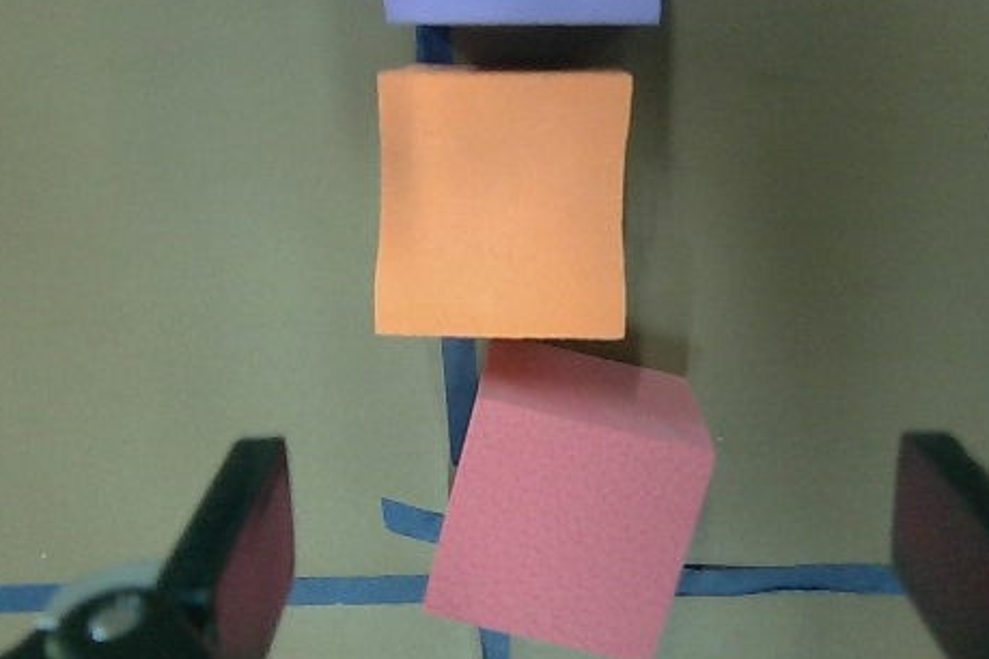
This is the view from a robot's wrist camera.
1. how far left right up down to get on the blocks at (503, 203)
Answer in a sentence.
To aim the arm at the blocks at (503, 203), jog it 1.7 cm left and 2.6 cm up.
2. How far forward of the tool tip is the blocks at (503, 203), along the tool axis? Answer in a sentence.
Moving straight along its axis, the tool tip reaches the level of the blocks at (503, 203) after 7.4 cm.
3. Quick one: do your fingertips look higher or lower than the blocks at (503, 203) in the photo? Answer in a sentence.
The fingertips are lower in the photo.
